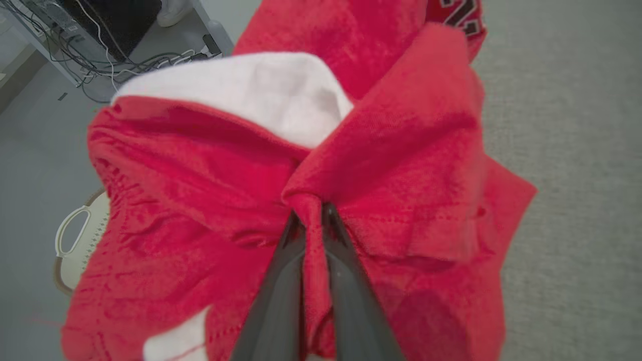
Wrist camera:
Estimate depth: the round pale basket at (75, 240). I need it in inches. 20.9 inches
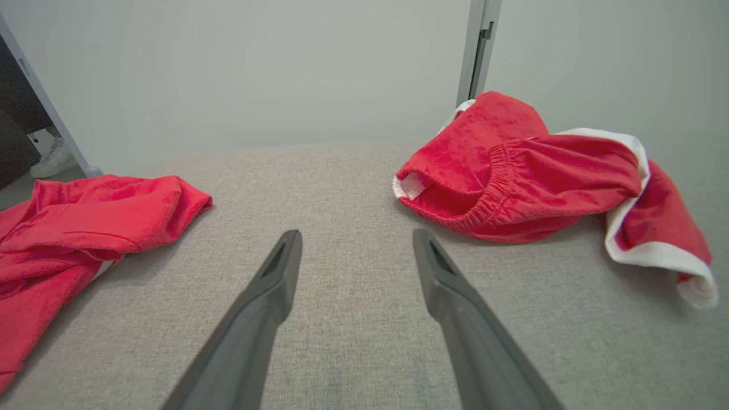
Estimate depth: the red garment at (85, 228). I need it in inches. 7.5 inches
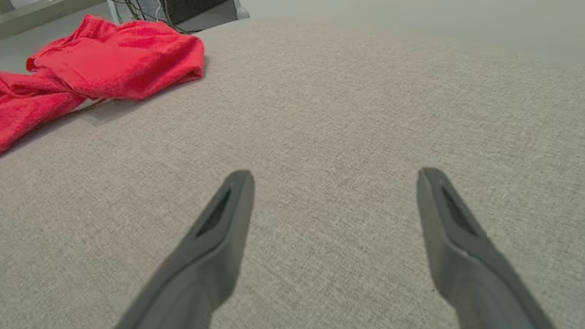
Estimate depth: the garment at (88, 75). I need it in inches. 13.5 inches
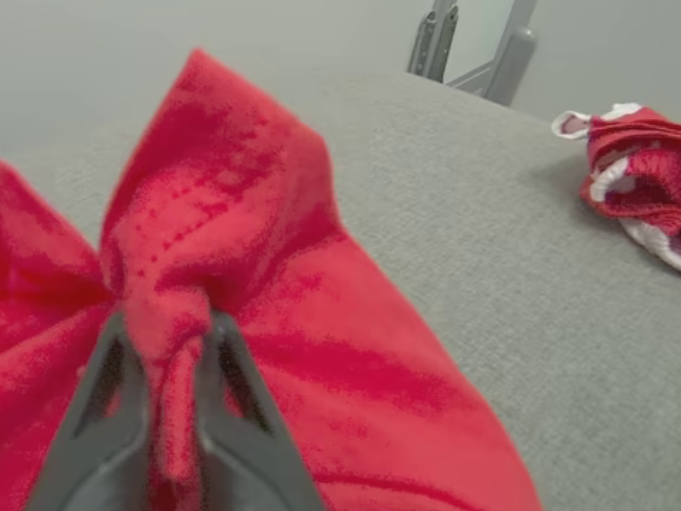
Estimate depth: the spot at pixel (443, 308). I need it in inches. 13.5 inches
